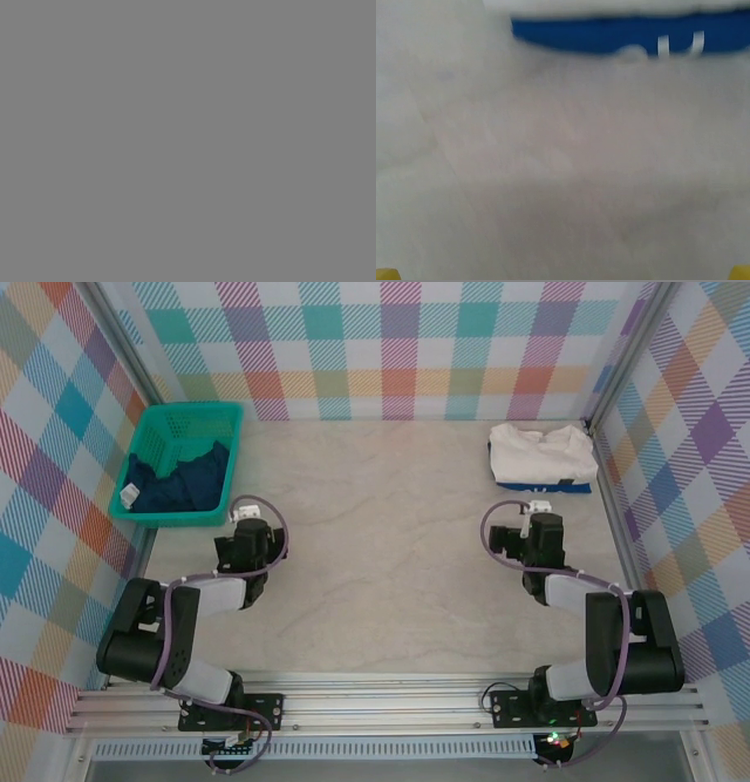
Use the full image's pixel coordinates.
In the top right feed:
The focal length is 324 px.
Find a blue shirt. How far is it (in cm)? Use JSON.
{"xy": [571, 34], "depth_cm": 20.0}
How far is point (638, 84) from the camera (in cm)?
20.8
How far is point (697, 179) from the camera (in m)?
0.174
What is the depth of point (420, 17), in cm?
24.5
